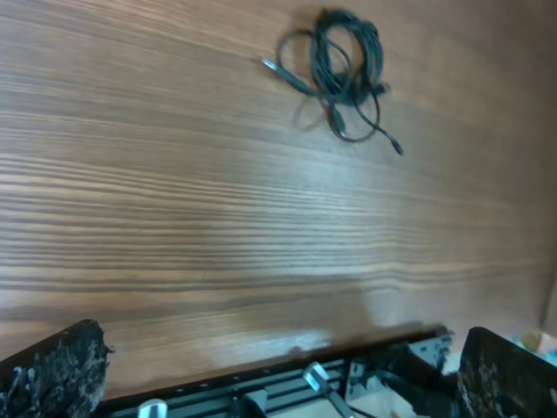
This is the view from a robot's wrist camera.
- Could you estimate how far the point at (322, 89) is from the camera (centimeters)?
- Approx. 41.7cm
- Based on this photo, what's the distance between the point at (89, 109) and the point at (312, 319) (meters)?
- Approx. 0.351m
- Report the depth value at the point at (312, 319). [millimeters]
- Approx. 491mm
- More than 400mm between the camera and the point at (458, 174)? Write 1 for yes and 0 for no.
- 1
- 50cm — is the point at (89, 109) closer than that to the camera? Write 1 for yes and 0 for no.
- 1
